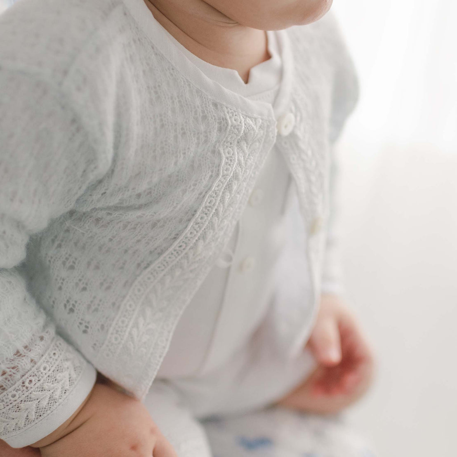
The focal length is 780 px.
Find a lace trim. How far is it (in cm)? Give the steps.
Pixel: (185, 259)
Edge pixels: (114, 376), (263, 120)
Size in the image = sqrt((263 - 114)^2 + (376 - 120)^2) = 296 px
Real size ≈ 16.5 cm
Distance from the camera = focal length * real size / size in the image = 780 * 16.5 / 296 = 43.5 cm
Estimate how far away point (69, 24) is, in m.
0.381
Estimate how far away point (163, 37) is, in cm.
39.8
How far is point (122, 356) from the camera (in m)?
0.436
